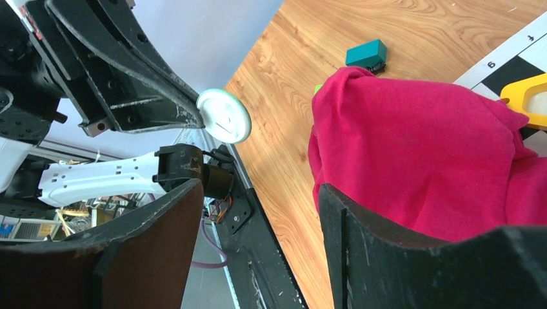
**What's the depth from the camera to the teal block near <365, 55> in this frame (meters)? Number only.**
0.381

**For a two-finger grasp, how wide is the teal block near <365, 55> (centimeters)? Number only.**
3.2

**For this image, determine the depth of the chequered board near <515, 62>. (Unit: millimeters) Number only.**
275

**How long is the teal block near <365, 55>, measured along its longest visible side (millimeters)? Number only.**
57

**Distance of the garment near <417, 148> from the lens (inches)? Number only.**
10.1

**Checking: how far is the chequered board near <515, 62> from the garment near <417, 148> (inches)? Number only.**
5.5

